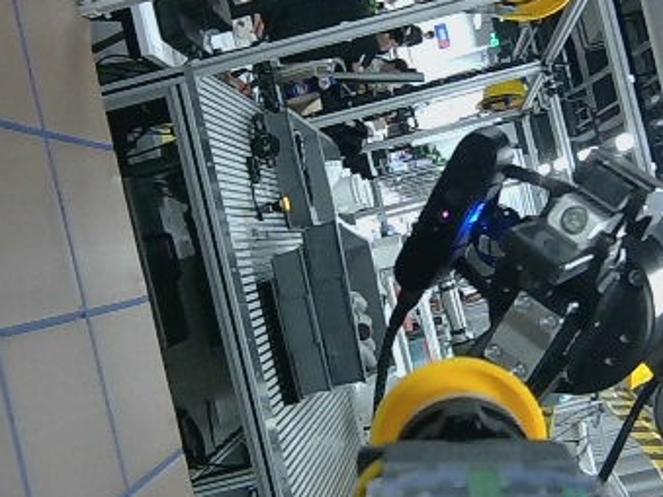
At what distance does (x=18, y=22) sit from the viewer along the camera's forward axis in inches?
46.22

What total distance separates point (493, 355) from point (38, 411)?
0.756m

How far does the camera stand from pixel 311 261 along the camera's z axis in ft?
7.078

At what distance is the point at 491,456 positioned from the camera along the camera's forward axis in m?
0.159

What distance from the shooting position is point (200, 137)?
6.880 feet

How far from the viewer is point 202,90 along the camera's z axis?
2.156 m

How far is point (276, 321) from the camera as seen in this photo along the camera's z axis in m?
2.143

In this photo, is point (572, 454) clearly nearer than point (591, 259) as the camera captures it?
Yes

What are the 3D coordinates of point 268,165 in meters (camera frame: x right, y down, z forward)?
(-0.173, -0.233, 2.579)

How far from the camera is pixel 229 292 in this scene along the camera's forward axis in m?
1.993

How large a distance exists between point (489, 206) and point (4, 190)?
75.9 cm

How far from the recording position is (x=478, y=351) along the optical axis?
1.195 ft

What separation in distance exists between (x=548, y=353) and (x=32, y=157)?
907 millimetres

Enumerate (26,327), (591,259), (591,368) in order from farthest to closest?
1. (26,327)
2. (591,368)
3. (591,259)

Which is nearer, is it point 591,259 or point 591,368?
point 591,259

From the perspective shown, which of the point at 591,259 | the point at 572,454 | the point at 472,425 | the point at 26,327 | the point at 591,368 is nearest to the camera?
the point at 572,454

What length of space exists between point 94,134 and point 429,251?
99.4 cm

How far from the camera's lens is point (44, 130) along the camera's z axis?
117.3 cm

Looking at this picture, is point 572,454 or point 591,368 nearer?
point 572,454

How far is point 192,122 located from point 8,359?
1.205 meters

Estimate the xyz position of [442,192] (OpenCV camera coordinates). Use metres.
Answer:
(0.051, -0.026, 0.418)

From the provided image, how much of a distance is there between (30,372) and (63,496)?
0.136m

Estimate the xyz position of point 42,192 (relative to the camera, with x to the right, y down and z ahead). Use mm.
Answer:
(-343, -67, 1127)
